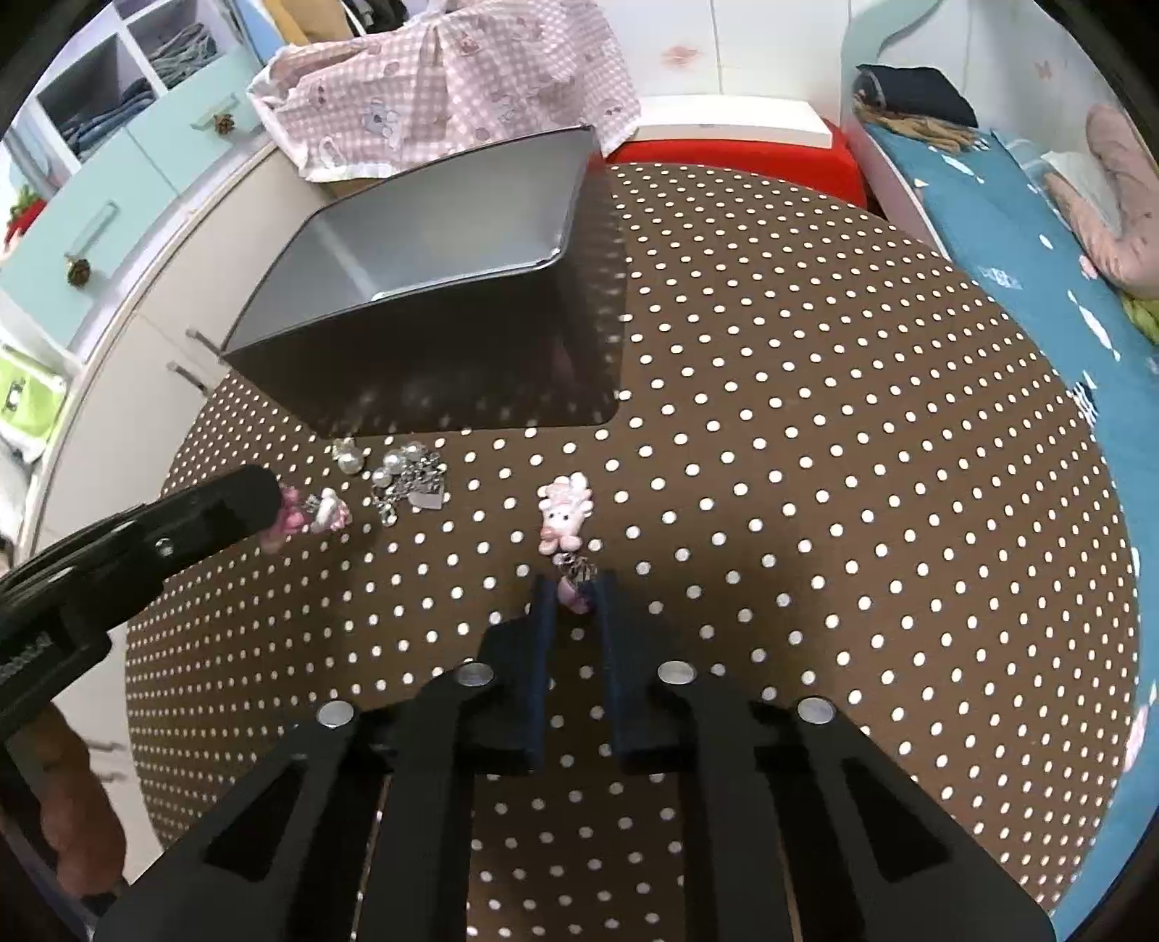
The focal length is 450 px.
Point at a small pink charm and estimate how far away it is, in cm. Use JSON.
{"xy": [565, 505], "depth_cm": 13.8}
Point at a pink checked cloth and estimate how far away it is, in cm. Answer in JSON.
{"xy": [408, 122], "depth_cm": 53.2}
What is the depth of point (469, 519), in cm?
15.1
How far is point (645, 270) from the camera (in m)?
0.180
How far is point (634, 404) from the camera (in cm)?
15.3
